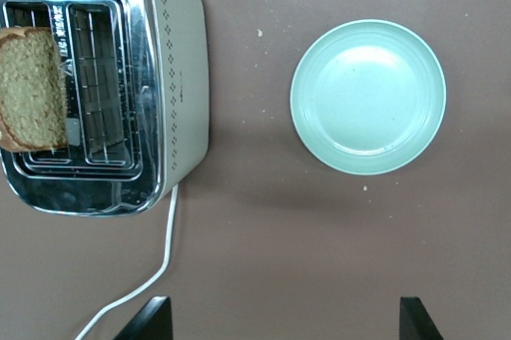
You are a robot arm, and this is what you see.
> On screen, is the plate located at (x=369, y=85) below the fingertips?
No.
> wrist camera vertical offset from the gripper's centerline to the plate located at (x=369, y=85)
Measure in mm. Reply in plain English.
Should be 128 millimeters up.
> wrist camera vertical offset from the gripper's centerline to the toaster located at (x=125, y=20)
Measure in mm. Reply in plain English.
Should be 165 millimeters up.
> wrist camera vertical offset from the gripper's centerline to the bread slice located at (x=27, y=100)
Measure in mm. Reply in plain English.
Should be 98 millimeters up.
